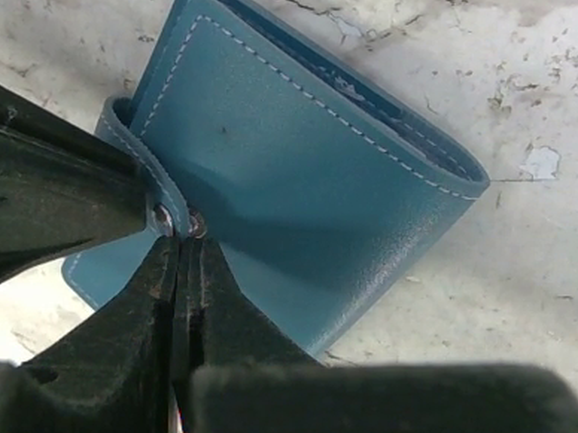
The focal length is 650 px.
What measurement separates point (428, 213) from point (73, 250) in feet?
0.26

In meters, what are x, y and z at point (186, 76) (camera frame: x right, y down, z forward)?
(-0.023, -0.031, 0.139)

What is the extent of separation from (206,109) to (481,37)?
0.06m

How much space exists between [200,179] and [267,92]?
28 mm

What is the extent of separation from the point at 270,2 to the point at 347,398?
12.4 cm

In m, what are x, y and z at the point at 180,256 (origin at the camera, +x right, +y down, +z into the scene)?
(-0.022, 0.008, 0.130)

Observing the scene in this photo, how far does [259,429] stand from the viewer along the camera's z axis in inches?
1.29

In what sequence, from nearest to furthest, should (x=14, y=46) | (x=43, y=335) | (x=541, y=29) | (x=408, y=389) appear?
(x=408, y=389) → (x=541, y=29) → (x=14, y=46) → (x=43, y=335)

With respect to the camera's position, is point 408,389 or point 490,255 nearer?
point 408,389

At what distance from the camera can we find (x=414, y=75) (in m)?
0.14

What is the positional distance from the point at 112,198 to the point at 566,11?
0.10 m

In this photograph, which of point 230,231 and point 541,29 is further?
point 230,231

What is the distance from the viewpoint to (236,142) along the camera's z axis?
0.462ft

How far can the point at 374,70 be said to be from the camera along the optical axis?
0.14 m

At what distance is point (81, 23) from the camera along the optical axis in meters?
0.17

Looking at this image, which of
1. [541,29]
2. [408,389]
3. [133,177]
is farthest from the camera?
[133,177]

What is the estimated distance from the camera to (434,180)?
131 mm

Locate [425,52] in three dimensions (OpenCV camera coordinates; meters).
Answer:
(0.028, -0.034, 0.136)

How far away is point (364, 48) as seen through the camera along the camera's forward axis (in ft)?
0.46

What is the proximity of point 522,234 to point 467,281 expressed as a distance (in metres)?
0.02

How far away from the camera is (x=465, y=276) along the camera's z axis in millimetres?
159

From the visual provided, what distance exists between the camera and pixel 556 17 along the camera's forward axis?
0.407ft
